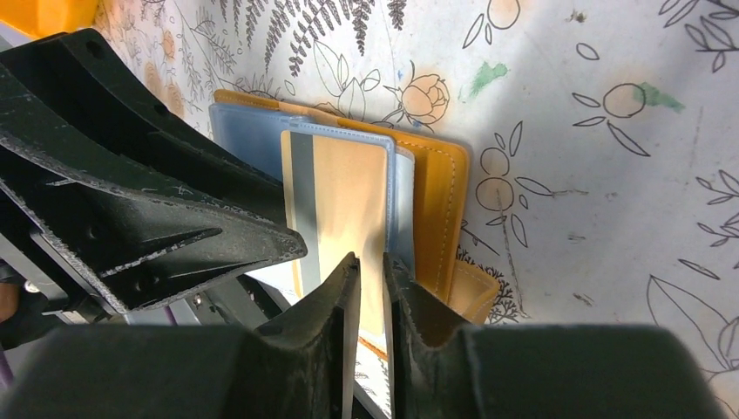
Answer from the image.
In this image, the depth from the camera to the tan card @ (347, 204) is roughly 14.8 cm.
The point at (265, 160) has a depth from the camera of 18.8 cm.
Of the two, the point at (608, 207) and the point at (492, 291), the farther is the point at (492, 291).
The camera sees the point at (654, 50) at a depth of 8.1 cm.
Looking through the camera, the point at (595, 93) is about 9.1 cm away.
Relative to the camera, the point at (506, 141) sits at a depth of 11.0 cm.
